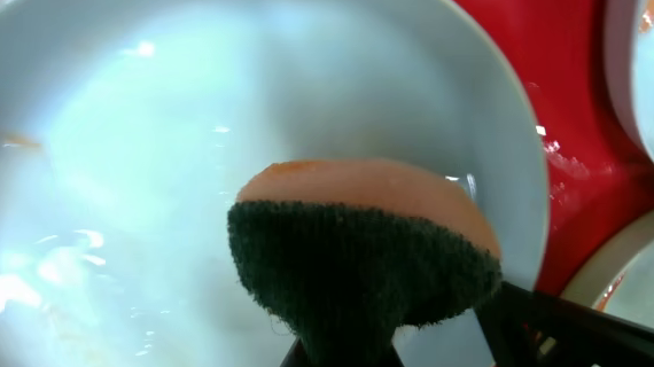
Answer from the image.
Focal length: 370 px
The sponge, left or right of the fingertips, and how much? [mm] 4 millimetres to the right or so.
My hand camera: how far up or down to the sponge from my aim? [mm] Just 38 millimetres up.
